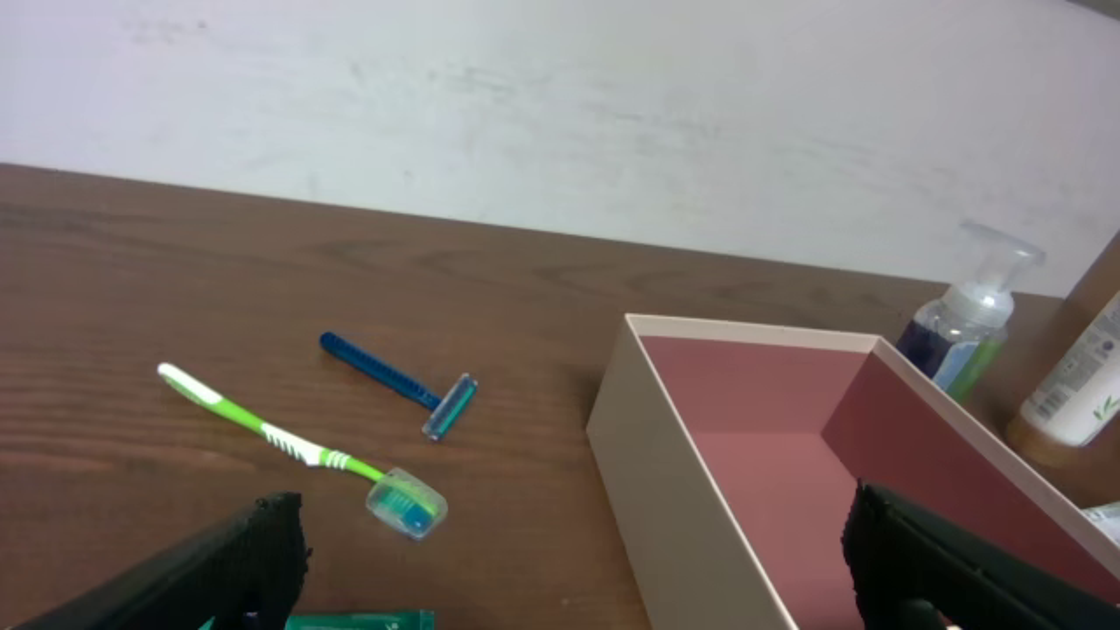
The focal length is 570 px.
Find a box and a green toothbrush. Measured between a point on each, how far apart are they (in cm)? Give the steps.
Box: at (753, 413), depth: about 40.9 cm
Green toothbrush: at (406, 504), depth: about 28.7 cm
Gap across the image: about 21.7 cm
Depth gap = 40.9 - 28.7 = 12.2 cm
Distance = sqrt(gap across the image^2 + depth gap^2) = sqrt(21.7^2 + 12.2^2) = 24.9 cm
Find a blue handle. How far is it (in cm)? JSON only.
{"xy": [347, 352], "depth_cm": 37.8}
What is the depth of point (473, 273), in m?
0.526
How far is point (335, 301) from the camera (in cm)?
44.0
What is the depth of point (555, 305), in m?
0.510
